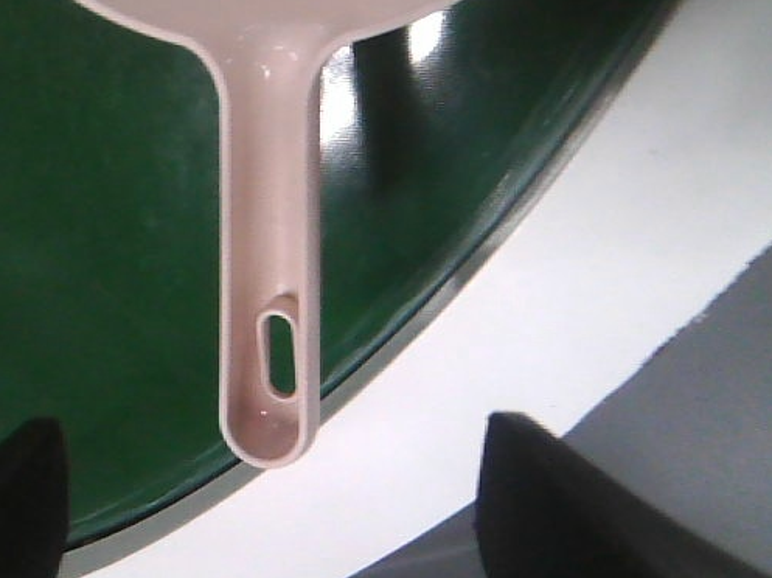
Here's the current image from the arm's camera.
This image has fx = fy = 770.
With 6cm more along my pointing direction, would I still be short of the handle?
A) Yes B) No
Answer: A
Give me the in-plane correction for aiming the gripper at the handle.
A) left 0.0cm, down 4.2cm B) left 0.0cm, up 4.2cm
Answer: B
